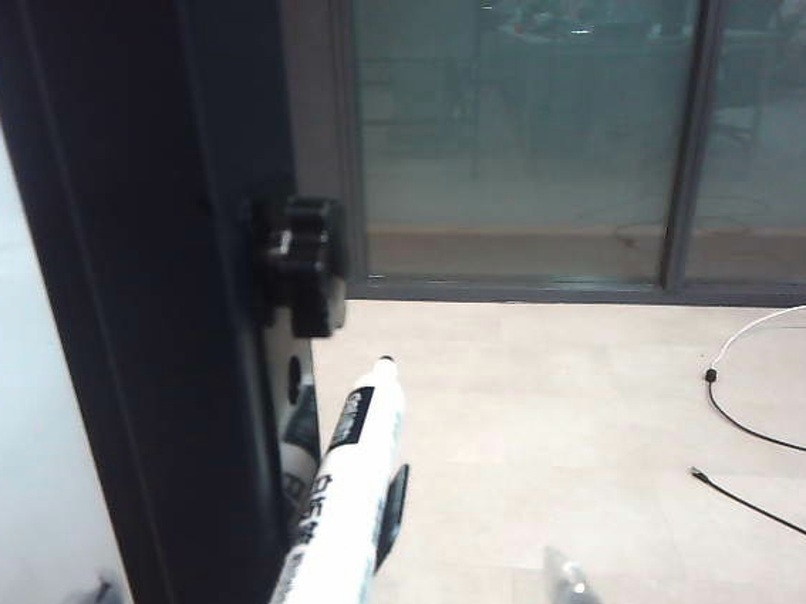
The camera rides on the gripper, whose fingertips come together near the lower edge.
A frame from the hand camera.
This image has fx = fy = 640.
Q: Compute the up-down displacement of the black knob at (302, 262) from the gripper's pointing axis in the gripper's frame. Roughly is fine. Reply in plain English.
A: In gripper coordinates, the vertical delta from the gripper's pointing axis to the black knob at (302, 262) is 4 centimetres up.
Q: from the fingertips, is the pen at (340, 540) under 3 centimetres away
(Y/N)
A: Y
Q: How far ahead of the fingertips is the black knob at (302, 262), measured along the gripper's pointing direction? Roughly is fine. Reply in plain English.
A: The approach depth from the fingertips to the black knob at (302, 262) is about 3 centimetres.
